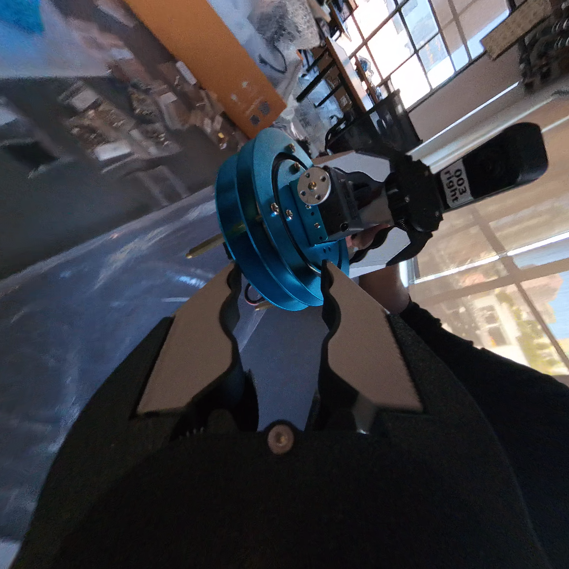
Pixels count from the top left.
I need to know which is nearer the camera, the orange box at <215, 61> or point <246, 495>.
Point <246, 495>.
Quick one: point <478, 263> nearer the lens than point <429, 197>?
No.
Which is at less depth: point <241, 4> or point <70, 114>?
Point <70, 114>.
